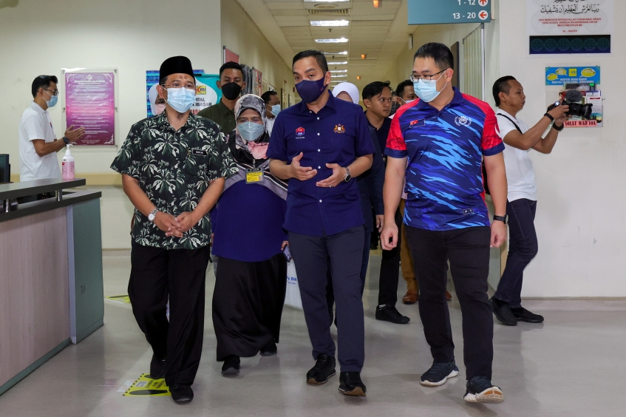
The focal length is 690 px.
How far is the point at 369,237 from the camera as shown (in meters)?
4.45

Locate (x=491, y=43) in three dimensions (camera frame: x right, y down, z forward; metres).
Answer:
(1.44, -1.33, 5.53)

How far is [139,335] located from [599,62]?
3897mm

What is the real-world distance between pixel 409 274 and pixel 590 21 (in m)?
2.39

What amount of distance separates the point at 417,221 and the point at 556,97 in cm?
257

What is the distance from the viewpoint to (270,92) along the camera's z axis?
7.27 m

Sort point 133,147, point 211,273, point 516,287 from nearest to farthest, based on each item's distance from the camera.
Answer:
1. point 133,147
2. point 516,287
3. point 211,273

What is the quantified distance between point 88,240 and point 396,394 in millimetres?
2313

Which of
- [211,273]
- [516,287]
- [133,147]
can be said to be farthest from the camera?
[211,273]

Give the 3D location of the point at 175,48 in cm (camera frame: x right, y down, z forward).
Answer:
(-160, -186, 798)

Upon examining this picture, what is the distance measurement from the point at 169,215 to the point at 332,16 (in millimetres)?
8003

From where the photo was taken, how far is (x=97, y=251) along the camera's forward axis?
4.70 metres

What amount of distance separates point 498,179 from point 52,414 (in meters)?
2.33

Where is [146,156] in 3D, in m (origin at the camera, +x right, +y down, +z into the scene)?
(-0.79, -0.25, 3.26)

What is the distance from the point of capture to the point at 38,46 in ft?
26.2

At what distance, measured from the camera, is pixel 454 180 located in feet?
10.3

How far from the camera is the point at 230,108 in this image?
16.4ft

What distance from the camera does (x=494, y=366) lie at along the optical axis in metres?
3.80

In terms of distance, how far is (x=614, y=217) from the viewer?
5.31 metres

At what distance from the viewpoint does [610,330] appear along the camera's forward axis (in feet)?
15.1

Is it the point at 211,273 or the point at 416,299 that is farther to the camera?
the point at 211,273

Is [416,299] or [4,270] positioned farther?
[416,299]

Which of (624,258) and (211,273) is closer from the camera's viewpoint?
(624,258)
